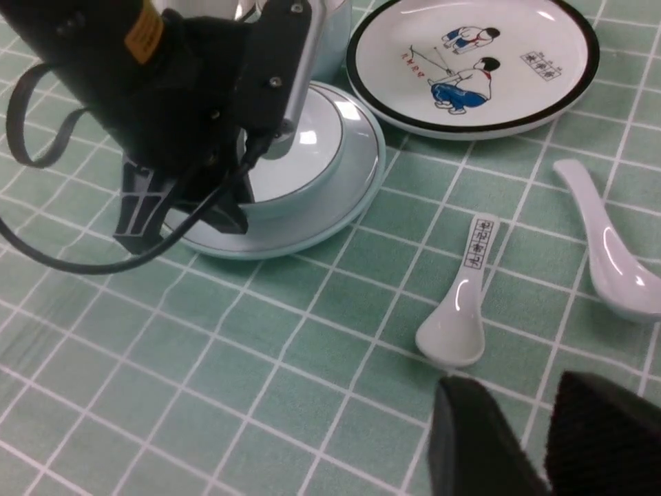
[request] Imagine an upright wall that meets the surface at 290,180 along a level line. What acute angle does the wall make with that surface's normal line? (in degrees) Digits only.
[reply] 9
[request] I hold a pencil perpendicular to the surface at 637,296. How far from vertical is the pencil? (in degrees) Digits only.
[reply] 17
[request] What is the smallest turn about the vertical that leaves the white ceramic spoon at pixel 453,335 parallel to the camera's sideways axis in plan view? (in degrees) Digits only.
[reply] 64
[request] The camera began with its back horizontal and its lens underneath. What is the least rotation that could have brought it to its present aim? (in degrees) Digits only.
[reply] 37
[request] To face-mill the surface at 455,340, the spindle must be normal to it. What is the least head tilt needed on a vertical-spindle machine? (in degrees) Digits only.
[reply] 23
